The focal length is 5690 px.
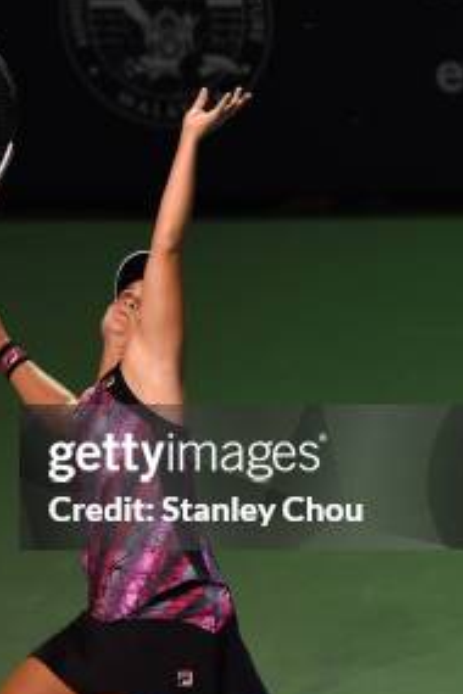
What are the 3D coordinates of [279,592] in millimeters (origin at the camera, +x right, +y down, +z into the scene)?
(137, 712, 16492)

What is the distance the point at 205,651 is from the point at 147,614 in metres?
0.13

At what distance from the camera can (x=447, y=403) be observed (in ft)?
67.2

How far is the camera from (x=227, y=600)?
1123 centimetres

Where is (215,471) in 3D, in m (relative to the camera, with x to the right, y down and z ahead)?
(-0.03, 0.23, 10.56)

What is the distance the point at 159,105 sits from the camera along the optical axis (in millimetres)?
28448

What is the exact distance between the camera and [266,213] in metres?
28.7

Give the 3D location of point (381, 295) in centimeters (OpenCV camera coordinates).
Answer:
(65, -22, 2458)

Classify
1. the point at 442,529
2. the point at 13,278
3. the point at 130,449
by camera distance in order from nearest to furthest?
the point at 130,449 < the point at 442,529 < the point at 13,278

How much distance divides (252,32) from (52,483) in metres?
17.6

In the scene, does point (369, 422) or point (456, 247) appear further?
point (456, 247)

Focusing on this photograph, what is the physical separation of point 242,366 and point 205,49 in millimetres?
6441

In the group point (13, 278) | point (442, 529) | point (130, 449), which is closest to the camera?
point (130, 449)

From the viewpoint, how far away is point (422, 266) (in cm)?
2584

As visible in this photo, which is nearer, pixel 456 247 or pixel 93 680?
pixel 93 680

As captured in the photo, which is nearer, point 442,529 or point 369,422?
point 369,422

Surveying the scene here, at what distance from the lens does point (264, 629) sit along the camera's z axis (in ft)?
51.8

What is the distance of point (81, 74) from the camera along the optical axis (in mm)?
28641

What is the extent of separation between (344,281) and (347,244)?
66.8 inches

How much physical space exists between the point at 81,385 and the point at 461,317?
9.50 feet

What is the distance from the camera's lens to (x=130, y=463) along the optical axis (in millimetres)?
10708

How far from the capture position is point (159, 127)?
28.5 m

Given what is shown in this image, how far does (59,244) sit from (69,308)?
304 cm
